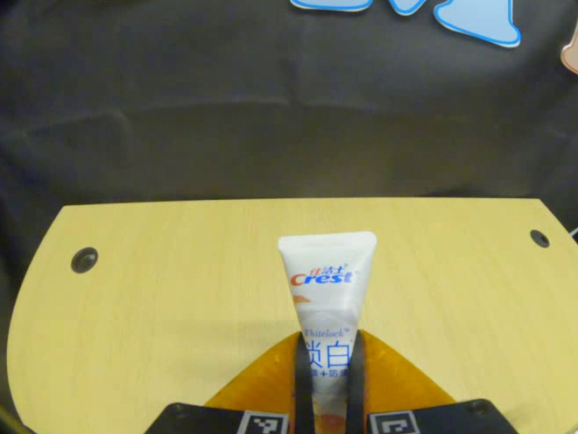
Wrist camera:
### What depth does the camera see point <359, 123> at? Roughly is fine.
I'd estimate 39 centimetres.

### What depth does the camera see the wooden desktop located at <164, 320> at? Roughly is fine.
I'd estimate 32 centimetres.

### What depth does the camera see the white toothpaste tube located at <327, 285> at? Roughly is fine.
I'd estimate 11 centimetres.

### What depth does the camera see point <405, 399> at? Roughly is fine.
I'd estimate 8 centimetres.

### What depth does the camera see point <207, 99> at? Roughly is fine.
I'd estimate 36 centimetres.

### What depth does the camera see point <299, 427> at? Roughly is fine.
I'd estimate 7 centimetres.

